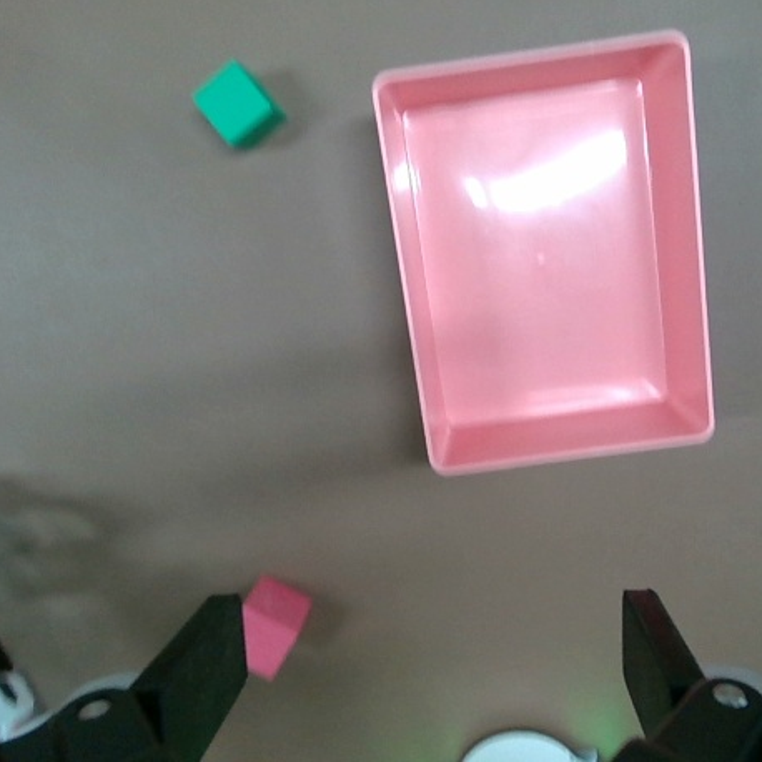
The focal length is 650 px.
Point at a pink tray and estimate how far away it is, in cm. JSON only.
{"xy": [541, 167], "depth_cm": 58.9}
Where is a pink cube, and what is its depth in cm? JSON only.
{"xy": [275, 608], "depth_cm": 63.8}
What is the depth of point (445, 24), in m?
0.566
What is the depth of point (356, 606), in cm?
68.1
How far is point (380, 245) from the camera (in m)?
0.605
